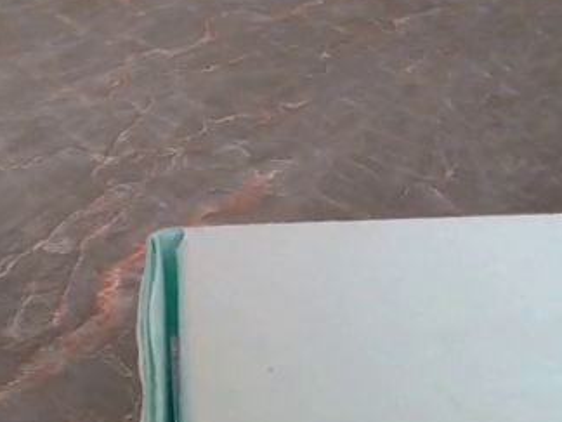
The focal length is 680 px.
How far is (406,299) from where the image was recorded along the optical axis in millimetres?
66

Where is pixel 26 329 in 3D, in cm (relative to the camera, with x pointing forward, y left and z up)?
(19.5, 7.6, -3.5)

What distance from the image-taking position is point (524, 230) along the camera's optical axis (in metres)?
0.073

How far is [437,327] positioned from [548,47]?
1.064 ft

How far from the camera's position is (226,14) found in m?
0.349

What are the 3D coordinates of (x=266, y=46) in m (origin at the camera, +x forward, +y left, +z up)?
(0.330, 0.008, 0.076)

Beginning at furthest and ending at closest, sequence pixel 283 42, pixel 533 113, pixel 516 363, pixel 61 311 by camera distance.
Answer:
1. pixel 283 42
2. pixel 533 113
3. pixel 61 311
4. pixel 516 363

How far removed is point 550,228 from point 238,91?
237 mm

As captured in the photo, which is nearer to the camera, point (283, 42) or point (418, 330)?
point (418, 330)

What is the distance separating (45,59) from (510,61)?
8.40 inches

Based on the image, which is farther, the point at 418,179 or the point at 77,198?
the point at 418,179

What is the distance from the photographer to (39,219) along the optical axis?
9.03 inches

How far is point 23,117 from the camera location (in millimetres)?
270

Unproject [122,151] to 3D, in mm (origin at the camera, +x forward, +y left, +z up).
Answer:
(261, 61, 23)

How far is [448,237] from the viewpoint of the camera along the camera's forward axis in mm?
72

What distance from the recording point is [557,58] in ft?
1.145

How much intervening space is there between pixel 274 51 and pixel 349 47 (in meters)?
0.036

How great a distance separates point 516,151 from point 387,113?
0.172 feet

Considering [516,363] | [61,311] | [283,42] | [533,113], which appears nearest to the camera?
[516,363]

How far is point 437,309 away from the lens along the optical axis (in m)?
0.065

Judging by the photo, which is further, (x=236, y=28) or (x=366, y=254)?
(x=236, y=28)

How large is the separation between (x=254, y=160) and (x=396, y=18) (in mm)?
138

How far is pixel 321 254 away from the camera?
0.070 m
